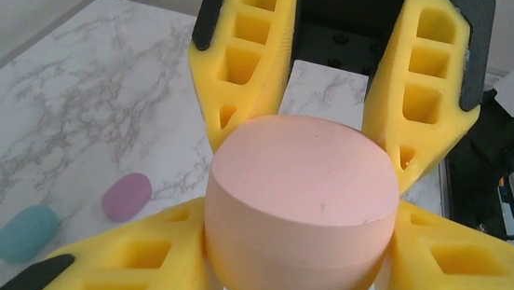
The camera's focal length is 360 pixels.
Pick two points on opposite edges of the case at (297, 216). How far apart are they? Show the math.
Physical span ≈ 3.6 cm
Opposite edges: (205, 199), (391, 235)
Span in the image = √((391 - 205)² + (235 - 199)²) = 189 px
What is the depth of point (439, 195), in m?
0.510
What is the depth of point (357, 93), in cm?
64.4
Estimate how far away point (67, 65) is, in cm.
59.6
